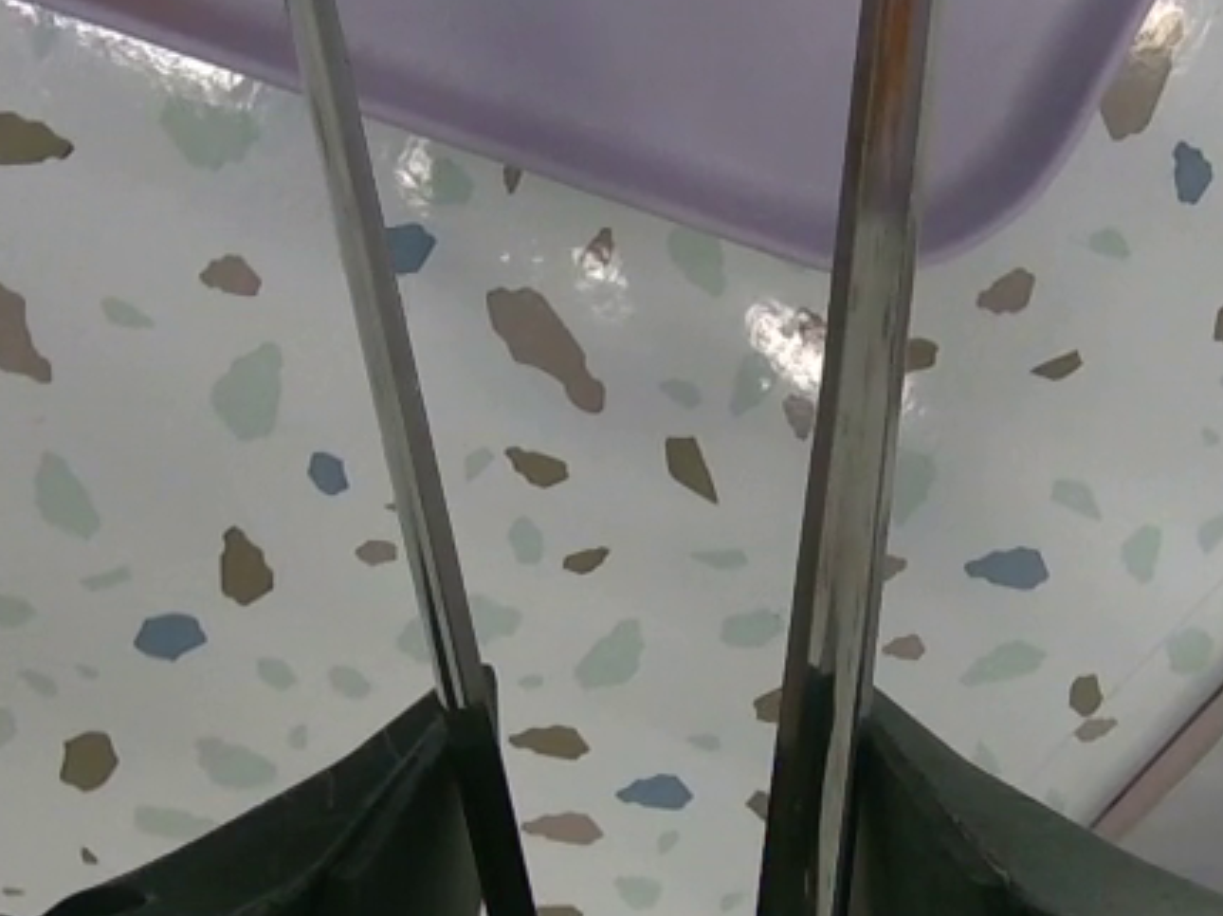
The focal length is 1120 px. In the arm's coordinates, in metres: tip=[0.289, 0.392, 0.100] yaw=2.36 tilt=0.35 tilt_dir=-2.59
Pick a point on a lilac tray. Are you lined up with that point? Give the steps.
Lilac tray: pixel (629, 32)
Spot straight below the gripper: (624, 431)
Offset right in the image ≈ 0.002 m
Offset up in the image ≈ 0.074 m
Image right, in the arm's axes = (cos(yaw), sin(yaw)) = (cos(2.36), sin(2.36)) = (-0.710, 0.704)
Image up, in the arm's axes = (-sin(yaw), cos(yaw)) = (-0.704, -0.710)
Move = offset right · image right + offset up · image up = 0.002 · (-0.710, 0.704) + 0.074 · (-0.704, -0.710) = (-0.054, -0.051) m
Goal = tip + move = (0.289, 0.392) + (-0.054, -0.051) = (0.235, 0.341) m
Distance to move = √((-0.054)² + (-0.051)²) = 0.074 m
Lined up (within 0.02 m)? 0.074 ≥ 0.02, so no
